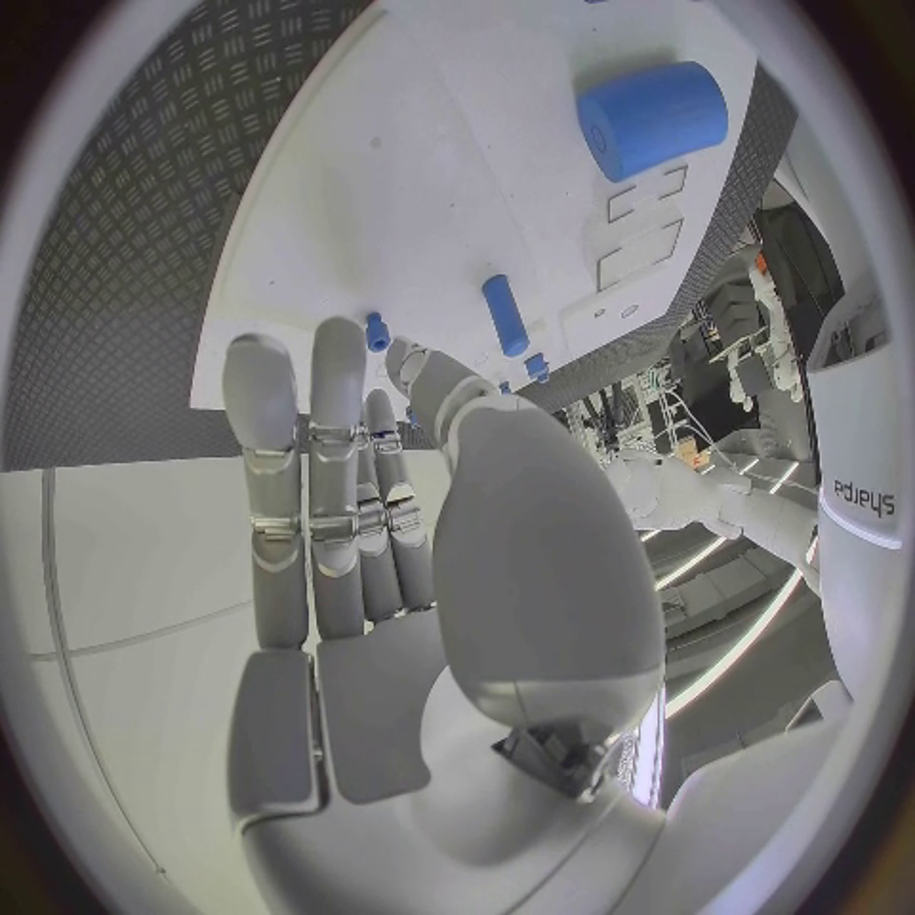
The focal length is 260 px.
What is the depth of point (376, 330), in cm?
13.1
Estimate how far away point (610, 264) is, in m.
0.134
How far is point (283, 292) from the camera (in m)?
0.100
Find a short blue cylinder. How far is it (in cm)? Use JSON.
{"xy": [513, 338], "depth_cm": 13.2}
